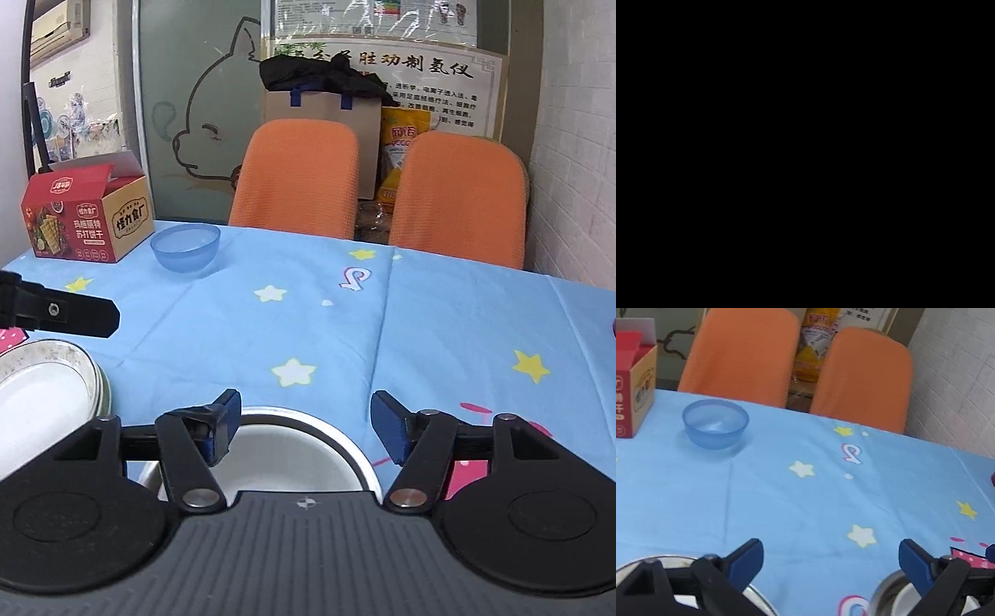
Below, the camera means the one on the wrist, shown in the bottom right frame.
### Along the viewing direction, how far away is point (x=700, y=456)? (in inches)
14.7 in

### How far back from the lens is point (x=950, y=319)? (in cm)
99.1 cm

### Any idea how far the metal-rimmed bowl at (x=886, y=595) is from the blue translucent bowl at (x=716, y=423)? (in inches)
14.4 in

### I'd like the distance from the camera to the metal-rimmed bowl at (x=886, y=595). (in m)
0.223 m

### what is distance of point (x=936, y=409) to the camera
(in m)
1.046 m

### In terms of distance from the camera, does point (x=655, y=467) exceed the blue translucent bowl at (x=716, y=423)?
no

